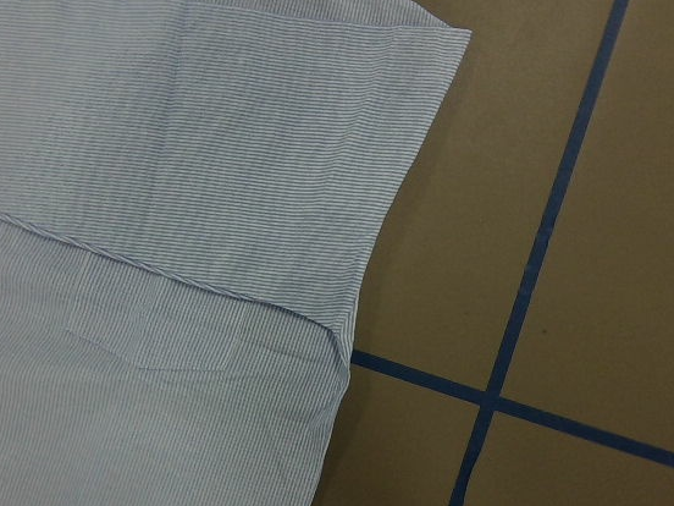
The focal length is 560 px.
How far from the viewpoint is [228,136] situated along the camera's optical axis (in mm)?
383

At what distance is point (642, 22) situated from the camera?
1.304 ft

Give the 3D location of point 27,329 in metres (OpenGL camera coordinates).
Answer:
(-0.206, -0.051, -0.371)

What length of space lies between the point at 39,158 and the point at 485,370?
13.19 inches

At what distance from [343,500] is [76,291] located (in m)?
0.228

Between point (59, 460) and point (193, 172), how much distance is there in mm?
214

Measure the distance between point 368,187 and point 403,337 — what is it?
105 mm

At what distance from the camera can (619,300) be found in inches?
15.46

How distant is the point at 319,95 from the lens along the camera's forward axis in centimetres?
38.6

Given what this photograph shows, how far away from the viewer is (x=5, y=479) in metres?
0.373

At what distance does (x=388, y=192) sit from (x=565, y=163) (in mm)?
126

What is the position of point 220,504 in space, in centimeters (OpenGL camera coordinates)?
(-7.8, -16.9, -37.8)

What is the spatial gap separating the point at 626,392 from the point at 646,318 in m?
0.053

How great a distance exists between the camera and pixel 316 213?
37.9 centimetres

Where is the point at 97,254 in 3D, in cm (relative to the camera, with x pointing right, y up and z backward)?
(-16.1, -0.1, -37.5)

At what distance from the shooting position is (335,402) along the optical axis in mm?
373

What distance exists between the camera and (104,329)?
370 mm

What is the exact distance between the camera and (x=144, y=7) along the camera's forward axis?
38.2 cm
